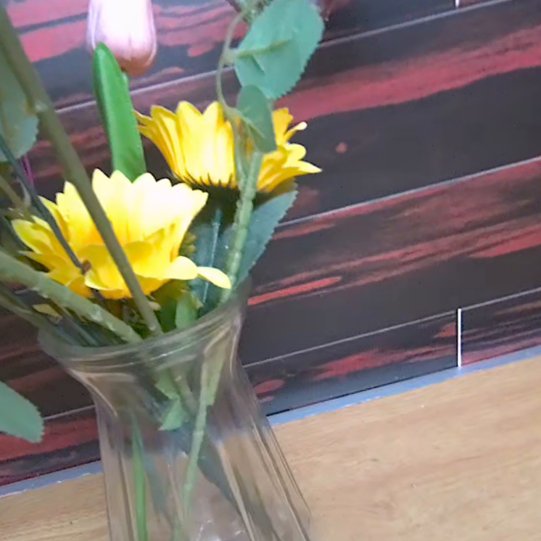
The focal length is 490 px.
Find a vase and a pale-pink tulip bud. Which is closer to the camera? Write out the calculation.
Vase: at (194, 410), depth ≈ 19.0 cm
Pale-pink tulip bud: at (122, 5), depth ≈ 22.3 cm
Comparison: 19.0 < 22.3
Answer: vase
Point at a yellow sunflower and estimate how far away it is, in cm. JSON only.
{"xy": [151, 207], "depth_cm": 16.1}
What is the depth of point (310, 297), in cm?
41.2
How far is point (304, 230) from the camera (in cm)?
39.1
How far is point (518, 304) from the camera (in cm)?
43.5
